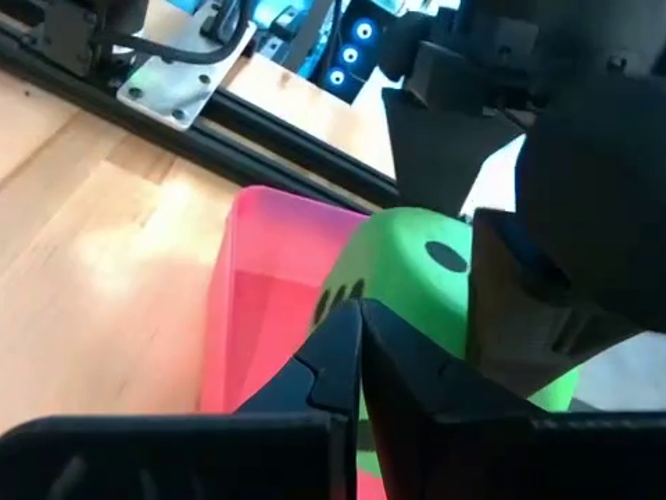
* **the bright green die @ (403, 263) lateral side vs the fingertips:** right
* **sensor-to-bright green die @ (403, 263) distance:** 14.7 cm
